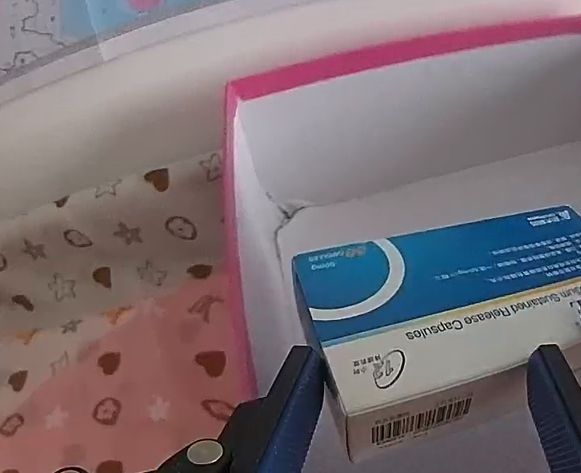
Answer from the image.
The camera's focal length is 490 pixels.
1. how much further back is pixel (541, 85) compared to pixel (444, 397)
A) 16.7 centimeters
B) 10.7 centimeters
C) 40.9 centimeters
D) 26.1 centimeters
A
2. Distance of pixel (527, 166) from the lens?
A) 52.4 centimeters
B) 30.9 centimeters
B
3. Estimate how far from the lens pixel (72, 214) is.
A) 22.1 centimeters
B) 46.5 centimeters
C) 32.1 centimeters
C
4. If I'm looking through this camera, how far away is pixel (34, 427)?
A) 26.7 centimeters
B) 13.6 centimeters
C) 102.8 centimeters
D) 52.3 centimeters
A
